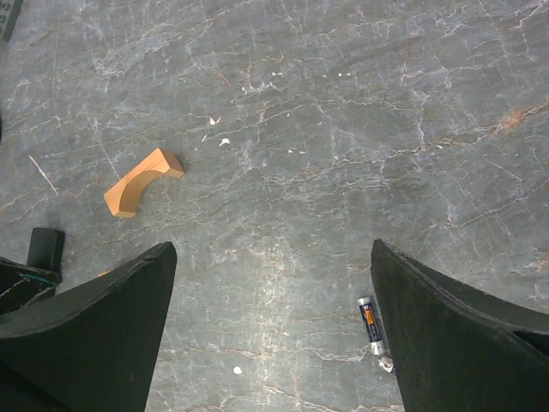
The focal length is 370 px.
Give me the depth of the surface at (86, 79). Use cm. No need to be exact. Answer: 41 cm.
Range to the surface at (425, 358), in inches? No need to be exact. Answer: 4 in.
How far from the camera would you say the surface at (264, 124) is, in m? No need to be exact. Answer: 0.33 m.
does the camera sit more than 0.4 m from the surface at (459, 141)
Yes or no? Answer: No.
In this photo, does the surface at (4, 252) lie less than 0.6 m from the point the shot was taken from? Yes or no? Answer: Yes.
